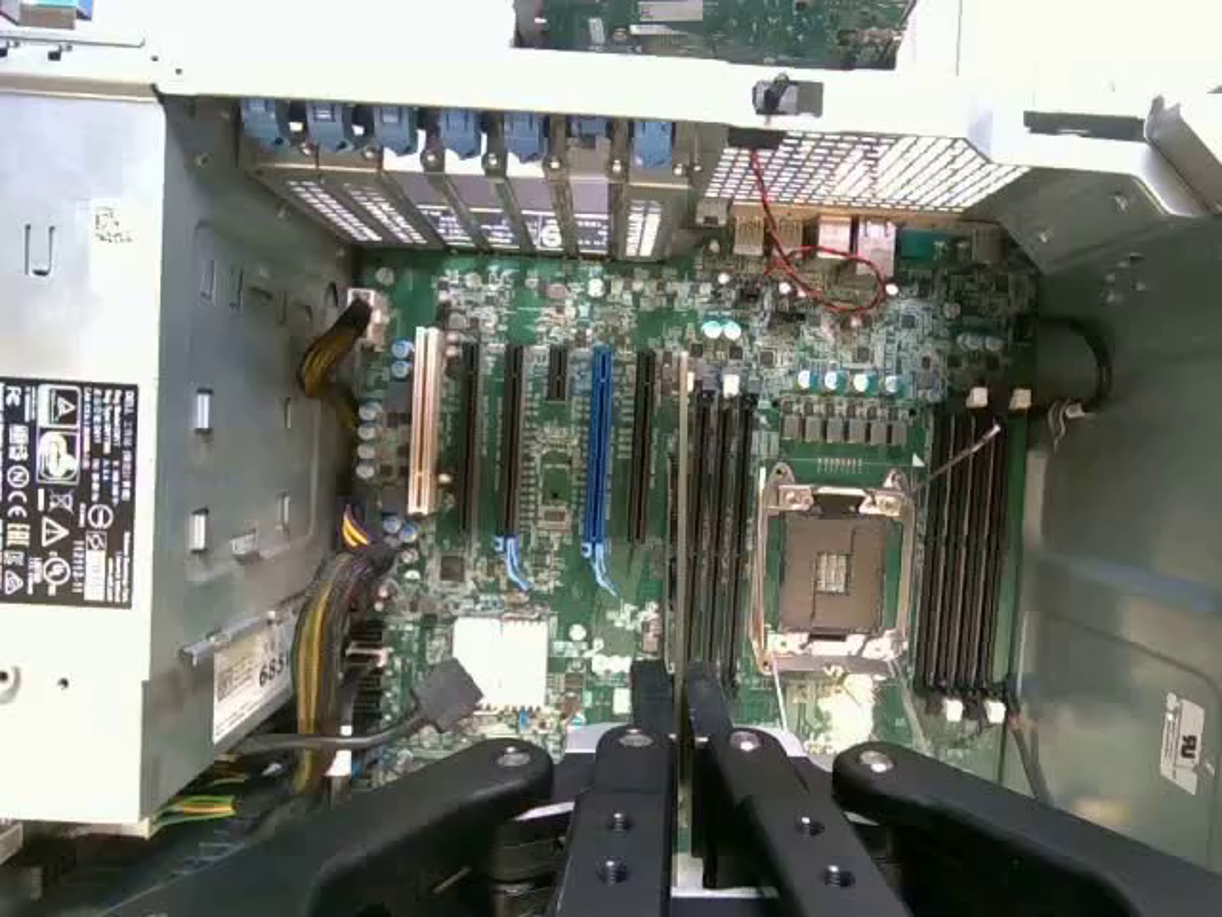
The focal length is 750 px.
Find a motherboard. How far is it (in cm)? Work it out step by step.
Location: (625, 425)
Opposite edges: (350, 508), (1020, 503)
Span in the image = √((1020 - 350)² + (508 - 503)²) = 670 px
Real span ≈ 31.5 cm
Depth = focal length × real span / span in the image = 750 × 31.5 / 670 = 35.3 cm
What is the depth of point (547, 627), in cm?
35.6
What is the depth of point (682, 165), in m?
0.245
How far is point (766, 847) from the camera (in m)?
0.081
